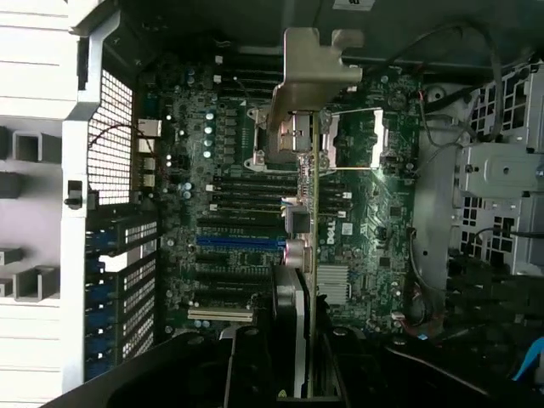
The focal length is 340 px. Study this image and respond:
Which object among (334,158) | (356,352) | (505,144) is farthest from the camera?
(334,158)

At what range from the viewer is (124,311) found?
0.285 meters

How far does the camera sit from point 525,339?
0.302 m

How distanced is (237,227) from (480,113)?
29.6 centimetres

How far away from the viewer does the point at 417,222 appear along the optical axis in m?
0.392

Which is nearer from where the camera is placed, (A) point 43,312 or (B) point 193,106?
(B) point 193,106

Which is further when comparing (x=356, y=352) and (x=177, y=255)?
(x=177, y=255)

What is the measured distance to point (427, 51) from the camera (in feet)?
1.097

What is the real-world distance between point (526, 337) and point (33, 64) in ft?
1.928

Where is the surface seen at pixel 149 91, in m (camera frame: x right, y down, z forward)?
(-0.132, -0.126, 0.359)

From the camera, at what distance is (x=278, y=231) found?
0.375m

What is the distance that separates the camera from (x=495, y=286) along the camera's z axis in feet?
1.008

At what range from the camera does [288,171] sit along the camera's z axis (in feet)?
1.221

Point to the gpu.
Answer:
(313,196)

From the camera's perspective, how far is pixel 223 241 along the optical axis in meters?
0.373

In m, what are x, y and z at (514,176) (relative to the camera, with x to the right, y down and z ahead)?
(0.221, -0.029, 0.300)

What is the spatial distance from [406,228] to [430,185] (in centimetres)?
6.0

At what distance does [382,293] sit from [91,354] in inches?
11.66
